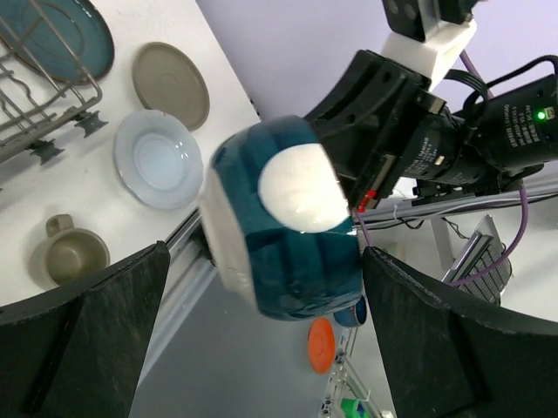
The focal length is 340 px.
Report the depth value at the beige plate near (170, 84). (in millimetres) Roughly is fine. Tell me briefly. The distance from the camera to the beige plate near (170, 84) is 550mm.
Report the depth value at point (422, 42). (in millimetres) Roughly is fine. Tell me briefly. The distance from the camera to point (422, 42) is 216mm.
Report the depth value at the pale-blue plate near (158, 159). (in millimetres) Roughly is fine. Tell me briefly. The distance from the camera to the pale-blue plate near (158, 159) is 505mm.
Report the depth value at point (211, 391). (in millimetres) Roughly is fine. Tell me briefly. The distance from the camera to point (211, 391) is 509mm.
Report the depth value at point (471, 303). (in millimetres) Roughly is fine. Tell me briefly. The distance from the camera to point (471, 303) is 83mm.
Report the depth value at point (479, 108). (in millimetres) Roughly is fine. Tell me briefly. The distance from the camera to point (479, 108) is 241mm.
